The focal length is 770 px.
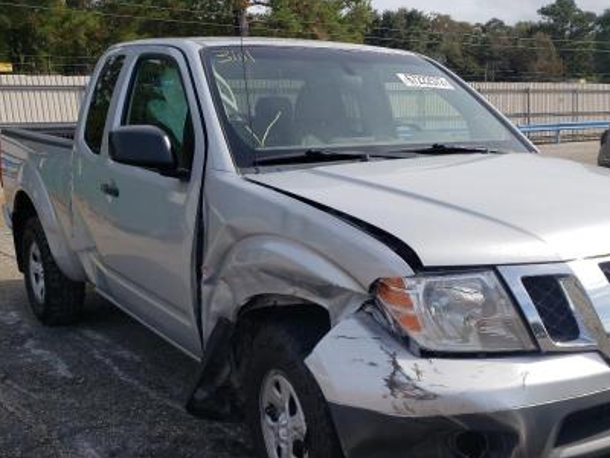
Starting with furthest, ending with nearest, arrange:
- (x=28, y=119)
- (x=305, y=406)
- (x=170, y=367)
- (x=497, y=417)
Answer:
(x=28, y=119) → (x=170, y=367) → (x=305, y=406) → (x=497, y=417)

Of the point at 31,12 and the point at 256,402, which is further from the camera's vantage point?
the point at 31,12

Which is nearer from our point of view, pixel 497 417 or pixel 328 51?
pixel 497 417

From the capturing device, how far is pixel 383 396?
2.15 meters

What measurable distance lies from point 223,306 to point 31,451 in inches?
52.2

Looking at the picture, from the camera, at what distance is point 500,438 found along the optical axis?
6.85 feet

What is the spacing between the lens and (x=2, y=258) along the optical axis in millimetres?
8381

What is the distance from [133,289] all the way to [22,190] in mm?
2108

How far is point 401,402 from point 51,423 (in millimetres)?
2441

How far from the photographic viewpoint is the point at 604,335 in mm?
2205

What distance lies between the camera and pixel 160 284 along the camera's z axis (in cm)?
377

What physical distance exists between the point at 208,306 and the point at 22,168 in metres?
3.14

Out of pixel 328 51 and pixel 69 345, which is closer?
pixel 328 51

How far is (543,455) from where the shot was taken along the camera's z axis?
82.5 inches

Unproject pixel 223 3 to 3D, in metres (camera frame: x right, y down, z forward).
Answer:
(-3.07, -8.55, 30.47)

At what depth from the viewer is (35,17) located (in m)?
31.0

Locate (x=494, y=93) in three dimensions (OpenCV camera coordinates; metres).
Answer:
(6.52, -4.63, 26.49)

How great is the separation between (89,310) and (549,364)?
4.60 m

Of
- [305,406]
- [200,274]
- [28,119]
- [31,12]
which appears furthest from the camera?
[31,12]

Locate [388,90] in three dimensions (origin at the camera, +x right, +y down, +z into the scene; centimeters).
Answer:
(42, -69, 391)

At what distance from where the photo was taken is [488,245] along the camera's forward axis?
7.43ft

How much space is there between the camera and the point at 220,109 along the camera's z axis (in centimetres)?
338

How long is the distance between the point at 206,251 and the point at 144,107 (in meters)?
1.24
